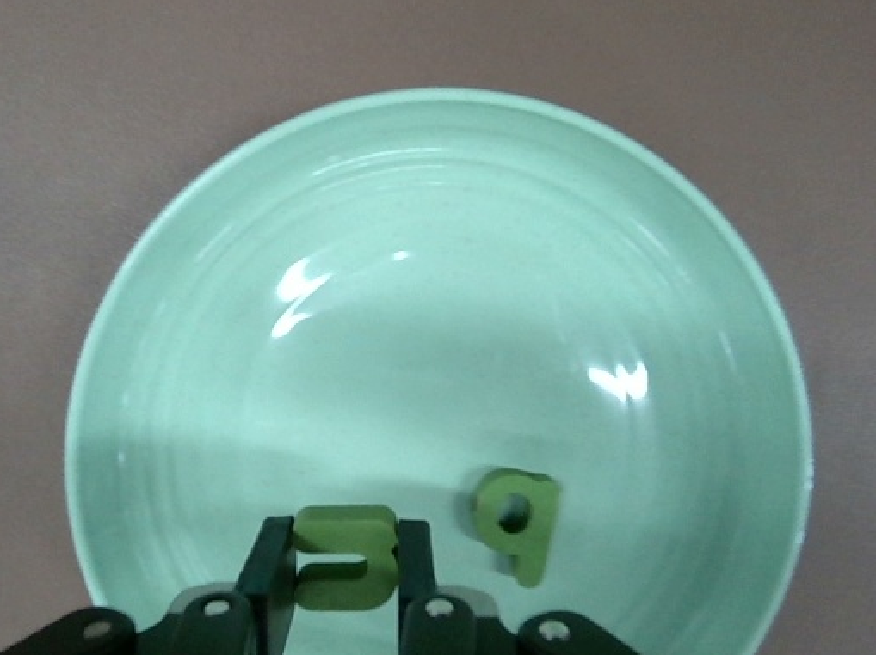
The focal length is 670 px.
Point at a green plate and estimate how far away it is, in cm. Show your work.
Location: (424, 289)
Endpoints: (92, 329), (807, 422)
Size in pixels = sqrt((807 - 92)^2 + (422 - 329)^2) = 721 px
Actual size: about 19.2 cm
Depth = focal length * actual size / size in pixels = 670 * 19.2 / 721 = 17.8 cm
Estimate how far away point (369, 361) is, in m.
0.198
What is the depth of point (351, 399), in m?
0.198
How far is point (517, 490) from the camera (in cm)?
19.6
